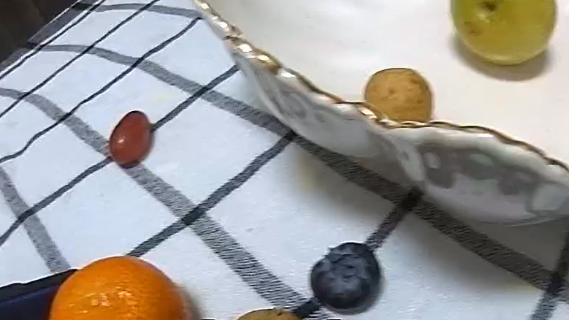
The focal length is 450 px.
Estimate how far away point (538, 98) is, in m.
0.16
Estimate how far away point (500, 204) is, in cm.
9.2
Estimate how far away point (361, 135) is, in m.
0.11
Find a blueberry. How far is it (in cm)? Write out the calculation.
Location: (343, 280)
Opposite edges: (320, 301), (373, 254)
Apparent size = sqrt((373 - 320)^2 + (301 - 254)^2) = 71 px
True size: about 2.1 cm
Distance from the camera = focal length * true size / apparent size = 450 * 2.1 / 71 = 13.3 cm
